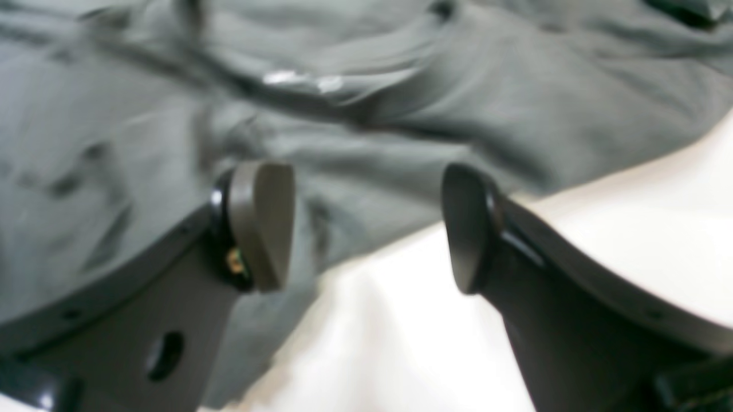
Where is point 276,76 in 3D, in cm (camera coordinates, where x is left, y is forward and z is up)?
(5.4, 18.7, 7.7)

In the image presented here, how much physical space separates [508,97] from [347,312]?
0.519 feet

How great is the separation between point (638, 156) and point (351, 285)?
0.183 m

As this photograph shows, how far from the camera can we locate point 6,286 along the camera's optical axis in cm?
16.6

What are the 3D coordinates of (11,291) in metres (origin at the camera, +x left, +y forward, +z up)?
(0.193, 0.166, -0.046)

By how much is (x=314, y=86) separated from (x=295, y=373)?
6.88 inches

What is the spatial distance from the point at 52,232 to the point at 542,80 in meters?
0.285

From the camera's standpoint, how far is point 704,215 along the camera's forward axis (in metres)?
0.186

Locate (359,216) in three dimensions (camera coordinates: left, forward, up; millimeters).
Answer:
(5, 186, -6)

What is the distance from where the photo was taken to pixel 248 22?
19.0 cm

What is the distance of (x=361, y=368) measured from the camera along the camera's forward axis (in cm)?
19.3

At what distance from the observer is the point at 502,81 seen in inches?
7.09

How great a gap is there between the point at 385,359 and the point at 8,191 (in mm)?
230

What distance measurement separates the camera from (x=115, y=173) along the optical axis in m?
0.168

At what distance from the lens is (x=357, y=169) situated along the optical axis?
0.187 m

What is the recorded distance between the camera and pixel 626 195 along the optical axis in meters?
0.185

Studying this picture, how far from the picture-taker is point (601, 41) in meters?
0.182

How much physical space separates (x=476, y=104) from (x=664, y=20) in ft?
0.380
